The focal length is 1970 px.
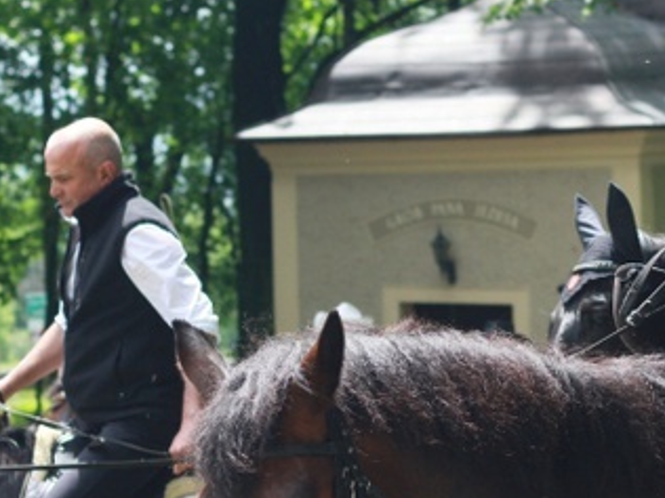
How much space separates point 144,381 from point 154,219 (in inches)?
24.3

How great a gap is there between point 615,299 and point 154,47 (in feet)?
76.7

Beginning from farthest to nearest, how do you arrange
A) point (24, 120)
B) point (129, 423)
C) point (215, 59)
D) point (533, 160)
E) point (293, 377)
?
point (215, 59) → point (24, 120) → point (533, 160) → point (129, 423) → point (293, 377)

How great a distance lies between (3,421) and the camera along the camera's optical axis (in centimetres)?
825

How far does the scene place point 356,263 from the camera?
20.5 meters

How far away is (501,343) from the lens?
447 centimetres

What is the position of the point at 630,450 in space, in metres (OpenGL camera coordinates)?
(0.69, -0.47, -4.50)

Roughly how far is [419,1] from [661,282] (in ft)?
77.0

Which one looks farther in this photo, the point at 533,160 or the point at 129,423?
the point at 533,160

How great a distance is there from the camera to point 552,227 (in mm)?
19092

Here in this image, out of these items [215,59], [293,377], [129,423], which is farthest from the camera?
[215,59]

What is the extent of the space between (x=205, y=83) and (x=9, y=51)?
391cm

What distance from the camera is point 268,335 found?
4461 millimetres

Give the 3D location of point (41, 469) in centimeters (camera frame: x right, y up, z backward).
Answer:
(-110, -83, -744)

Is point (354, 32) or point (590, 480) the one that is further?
point (354, 32)

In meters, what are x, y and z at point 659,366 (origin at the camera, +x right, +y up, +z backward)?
(0.80, -0.29, -4.79)

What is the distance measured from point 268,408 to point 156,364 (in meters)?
3.45

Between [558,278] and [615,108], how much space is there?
178 cm

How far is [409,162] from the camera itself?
19986 millimetres

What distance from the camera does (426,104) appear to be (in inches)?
797

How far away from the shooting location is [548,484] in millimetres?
4379

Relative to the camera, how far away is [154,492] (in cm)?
757

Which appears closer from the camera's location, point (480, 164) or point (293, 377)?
point (293, 377)
